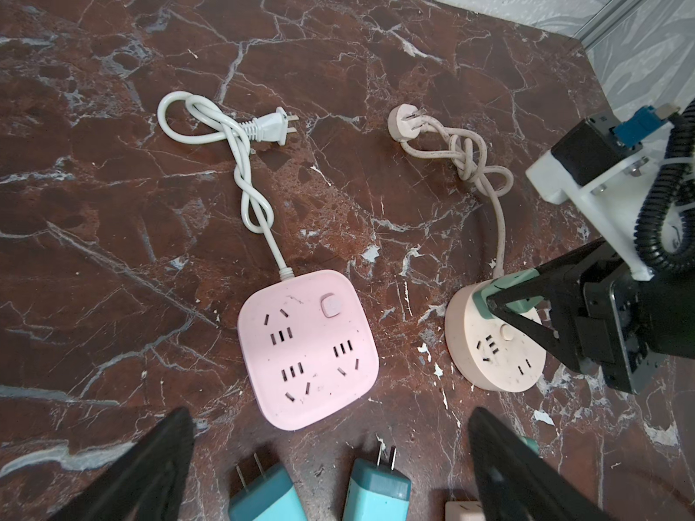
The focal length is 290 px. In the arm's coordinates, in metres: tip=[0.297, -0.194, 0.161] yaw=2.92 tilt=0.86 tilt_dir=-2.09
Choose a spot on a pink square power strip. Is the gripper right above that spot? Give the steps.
Pink square power strip: at (307, 348)
Spot straight below the gripper: (272, 398)
Error right in the image ≈ 0.024 m
Error up in the image ≈ 0.032 m
Image right, in the arm's axes = (cos(yaw), sin(yaw)) = (cos(2.92), sin(2.92)) = (-0.976, 0.220)
Image up, in the arm's axes = (-sin(yaw), cos(yaw)) = (-0.220, -0.976)
Move = error right · image right + error up · image up = 0.024 · (-0.976, 0.220) + 0.032 · (-0.220, -0.976) = (-0.030, -0.026) m
New position = tip + move = (0.297, -0.194) + (-0.030, -0.026) = (0.267, -0.220) m
Distance to move = √((-0.030)² + (-0.026)²) = 0.040 m
Lined up (within 0.02 m)? 0.040 ≥ 0.02, so no
